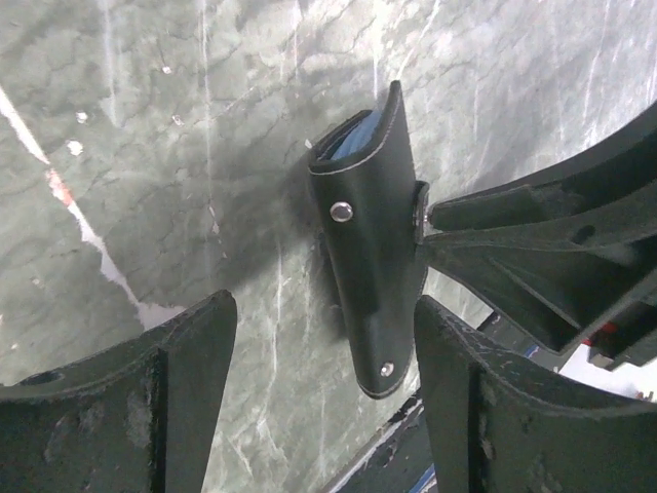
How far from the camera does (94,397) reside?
0.214ft

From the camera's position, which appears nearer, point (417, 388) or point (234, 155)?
point (234, 155)

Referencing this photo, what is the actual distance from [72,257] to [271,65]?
3.61 inches

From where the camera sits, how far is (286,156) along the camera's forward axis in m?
0.171

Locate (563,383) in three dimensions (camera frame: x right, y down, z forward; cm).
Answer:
(4.1, 2.4, 7.6)

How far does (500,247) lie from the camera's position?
181mm

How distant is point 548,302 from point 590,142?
0.223m

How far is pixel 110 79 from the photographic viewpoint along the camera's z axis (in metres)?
0.129

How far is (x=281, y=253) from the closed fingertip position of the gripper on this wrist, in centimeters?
3.8

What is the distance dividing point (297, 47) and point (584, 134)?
0.868ft

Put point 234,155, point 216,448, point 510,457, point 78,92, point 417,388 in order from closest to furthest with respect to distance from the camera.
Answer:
1. point 510,457
2. point 78,92
3. point 234,155
4. point 216,448
5. point 417,388

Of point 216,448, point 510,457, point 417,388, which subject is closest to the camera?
point 510,457

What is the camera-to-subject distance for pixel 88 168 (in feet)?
0.428

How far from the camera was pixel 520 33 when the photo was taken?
0.249 metres

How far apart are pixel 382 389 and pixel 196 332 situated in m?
0.098

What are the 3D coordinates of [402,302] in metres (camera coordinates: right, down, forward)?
(0.030, 0.022, 0.176)

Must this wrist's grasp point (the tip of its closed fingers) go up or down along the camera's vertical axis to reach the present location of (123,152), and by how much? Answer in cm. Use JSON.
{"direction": "up", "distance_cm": 4.7}

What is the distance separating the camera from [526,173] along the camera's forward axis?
0.940 feet

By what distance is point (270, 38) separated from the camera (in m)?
0.156

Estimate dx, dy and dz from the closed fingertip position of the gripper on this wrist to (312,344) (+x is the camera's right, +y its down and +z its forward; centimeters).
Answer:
(-0.6, 2.6, 5.2)

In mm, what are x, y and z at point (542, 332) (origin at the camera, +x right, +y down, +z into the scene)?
(95, 38, 193)

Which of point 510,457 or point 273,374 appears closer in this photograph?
point 510,457

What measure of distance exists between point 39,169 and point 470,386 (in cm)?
12.3

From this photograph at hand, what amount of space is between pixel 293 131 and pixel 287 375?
0.340ft

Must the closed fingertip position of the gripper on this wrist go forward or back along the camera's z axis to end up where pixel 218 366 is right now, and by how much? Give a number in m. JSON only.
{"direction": "back", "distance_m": 0.021}

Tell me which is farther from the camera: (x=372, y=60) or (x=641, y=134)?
(x=372, y=60)

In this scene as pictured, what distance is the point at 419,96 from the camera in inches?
8.23
